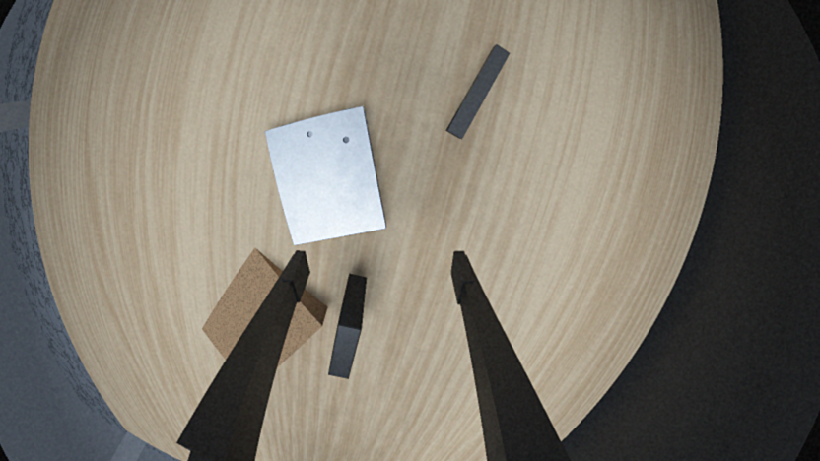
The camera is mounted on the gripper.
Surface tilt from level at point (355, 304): 90 degrees
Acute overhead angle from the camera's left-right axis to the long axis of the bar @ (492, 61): 61 degrees
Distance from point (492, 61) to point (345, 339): 213 mm
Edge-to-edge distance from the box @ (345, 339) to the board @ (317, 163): 34 mm
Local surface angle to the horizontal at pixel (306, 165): 0 degrees
